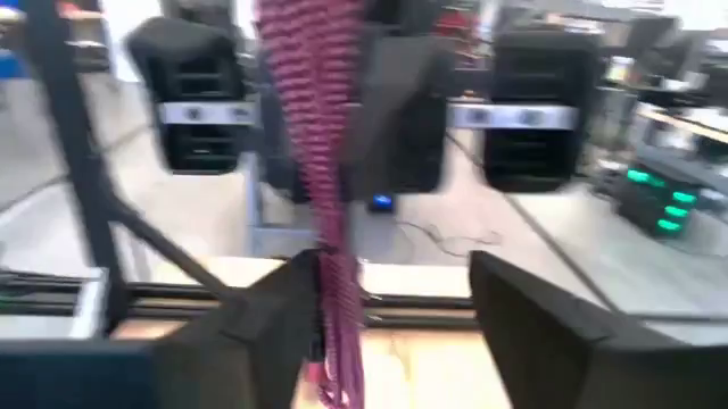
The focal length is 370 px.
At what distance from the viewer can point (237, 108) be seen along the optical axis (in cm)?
15.9

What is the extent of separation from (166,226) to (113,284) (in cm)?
200.1

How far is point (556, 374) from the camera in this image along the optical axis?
6.7 centimetres

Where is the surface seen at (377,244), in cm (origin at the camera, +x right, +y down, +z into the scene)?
(9.7, 28.1, 250.0)

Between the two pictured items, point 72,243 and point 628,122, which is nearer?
point 72,243

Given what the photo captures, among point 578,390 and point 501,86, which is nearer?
point 578,390

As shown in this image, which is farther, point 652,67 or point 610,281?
point 652,67

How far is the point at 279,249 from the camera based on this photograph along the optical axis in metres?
2.14

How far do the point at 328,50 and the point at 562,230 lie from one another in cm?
323.3

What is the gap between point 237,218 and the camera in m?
2.57

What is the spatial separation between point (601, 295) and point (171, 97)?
102.84 inches

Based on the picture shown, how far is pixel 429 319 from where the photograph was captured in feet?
2.24

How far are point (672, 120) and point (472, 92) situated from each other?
12.618 ft

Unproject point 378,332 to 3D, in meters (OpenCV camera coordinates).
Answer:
(0.028, 0.231, 0.659)

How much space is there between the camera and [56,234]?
7.242 feet

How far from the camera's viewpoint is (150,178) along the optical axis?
2.97 meters

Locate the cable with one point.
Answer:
(324, 170)

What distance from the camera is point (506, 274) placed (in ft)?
0.29
